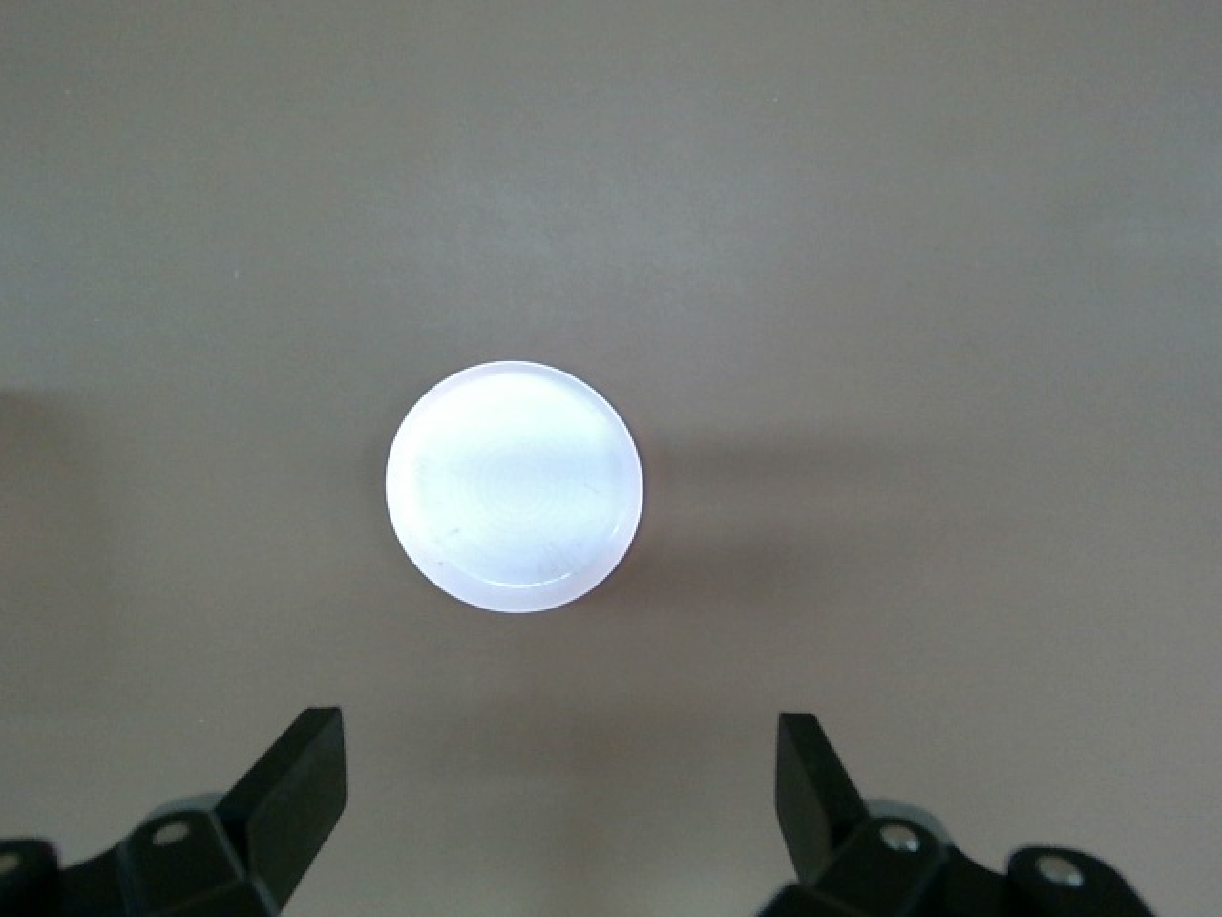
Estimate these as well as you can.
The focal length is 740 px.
Is the white plate located at (x=516, y=486) more than 3 inches in width? Answer in JSON.
Answer:
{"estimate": true}
